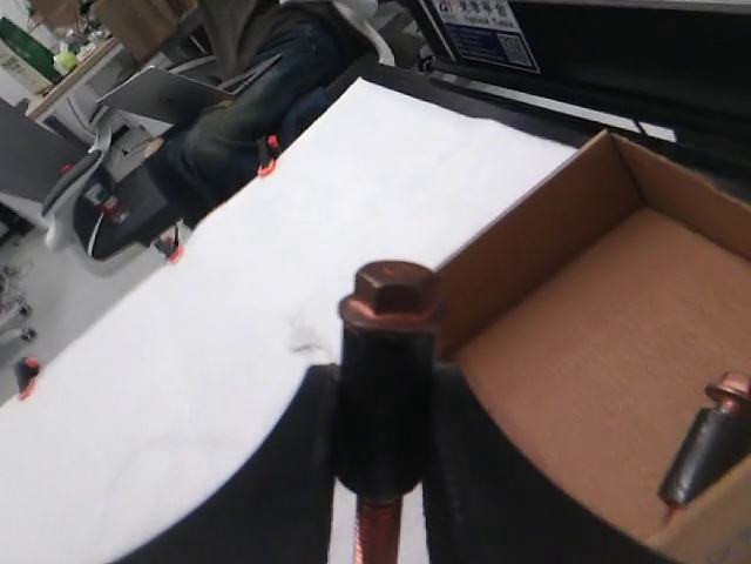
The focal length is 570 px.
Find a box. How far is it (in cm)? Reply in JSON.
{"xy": [601, 300], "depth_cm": 25.1}
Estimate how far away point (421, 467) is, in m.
0.10
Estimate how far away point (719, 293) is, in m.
0.22
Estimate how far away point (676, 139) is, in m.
0.30
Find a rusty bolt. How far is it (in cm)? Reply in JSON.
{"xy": [394, 299], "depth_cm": 10.0}
